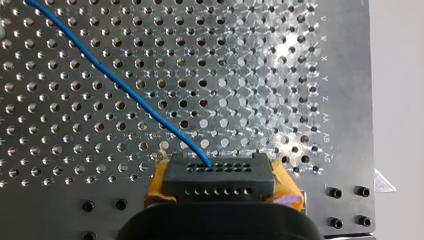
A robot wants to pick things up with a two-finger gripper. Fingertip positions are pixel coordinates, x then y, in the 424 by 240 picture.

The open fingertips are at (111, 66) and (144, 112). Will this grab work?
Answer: No

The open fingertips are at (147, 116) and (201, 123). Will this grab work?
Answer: Yes

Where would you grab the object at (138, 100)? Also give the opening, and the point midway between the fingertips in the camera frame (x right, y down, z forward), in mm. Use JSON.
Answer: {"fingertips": [[150, 147], [187, 103]], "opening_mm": 39, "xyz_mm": [-30, -2, 206]}

